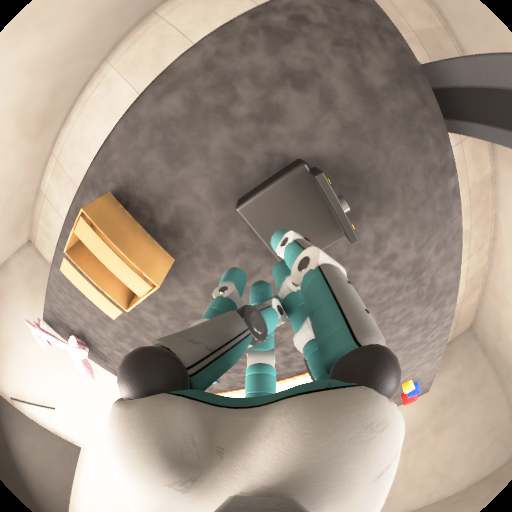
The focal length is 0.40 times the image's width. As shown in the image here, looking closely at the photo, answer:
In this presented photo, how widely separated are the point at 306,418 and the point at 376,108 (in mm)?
421

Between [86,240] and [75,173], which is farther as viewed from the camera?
[75,173]

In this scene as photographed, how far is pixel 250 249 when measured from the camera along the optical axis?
16.72 inches

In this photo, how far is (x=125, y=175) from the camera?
0.334 m

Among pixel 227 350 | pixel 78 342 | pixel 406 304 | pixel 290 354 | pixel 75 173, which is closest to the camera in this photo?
pixel 227 350

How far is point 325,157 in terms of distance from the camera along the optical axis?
0.315 m

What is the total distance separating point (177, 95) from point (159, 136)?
82mm

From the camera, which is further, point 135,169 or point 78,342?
point 78,342

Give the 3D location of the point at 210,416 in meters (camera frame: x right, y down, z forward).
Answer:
(-0.009, 0.032, 0.032)

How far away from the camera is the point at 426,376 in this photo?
103.6 cm

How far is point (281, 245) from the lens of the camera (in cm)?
11.5

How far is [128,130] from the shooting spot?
11.16 inches

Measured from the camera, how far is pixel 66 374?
3.571 feet

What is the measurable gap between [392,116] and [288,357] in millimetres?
763

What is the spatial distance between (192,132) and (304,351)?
355mm

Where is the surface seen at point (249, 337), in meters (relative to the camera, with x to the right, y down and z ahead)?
(-0.002, 0.031, 0.073)

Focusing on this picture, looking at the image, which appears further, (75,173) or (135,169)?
(75,173)

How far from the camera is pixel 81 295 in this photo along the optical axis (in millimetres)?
549

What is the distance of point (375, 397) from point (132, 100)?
1.339m

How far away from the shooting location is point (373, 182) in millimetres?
332

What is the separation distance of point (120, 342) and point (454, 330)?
400.1 centimetres

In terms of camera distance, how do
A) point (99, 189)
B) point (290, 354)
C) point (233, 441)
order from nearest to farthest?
point (233, 441), point (99, 189), point (290, 354)

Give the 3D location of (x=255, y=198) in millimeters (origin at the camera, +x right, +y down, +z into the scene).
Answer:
(-1, -90, 314)
